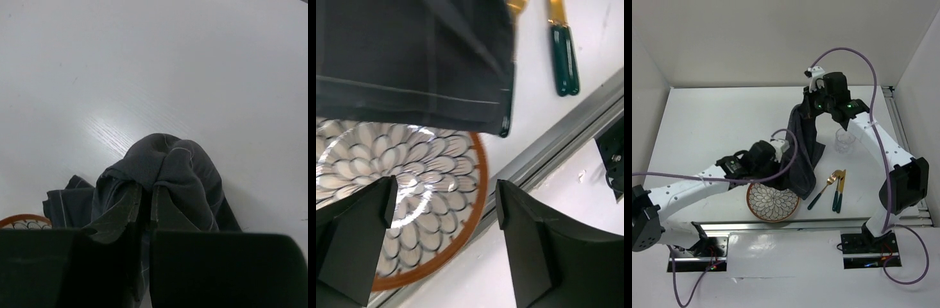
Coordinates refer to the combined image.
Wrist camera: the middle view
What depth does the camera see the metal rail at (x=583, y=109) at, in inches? about 13.7 inches
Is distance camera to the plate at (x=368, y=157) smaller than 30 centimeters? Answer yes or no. yes
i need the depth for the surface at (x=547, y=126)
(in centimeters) about 32.8 centimeters
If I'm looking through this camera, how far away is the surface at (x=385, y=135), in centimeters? about 24.6 centimeters
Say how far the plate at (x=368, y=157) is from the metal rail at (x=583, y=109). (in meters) about 0.281 meters
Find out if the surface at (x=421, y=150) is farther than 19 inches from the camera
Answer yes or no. no
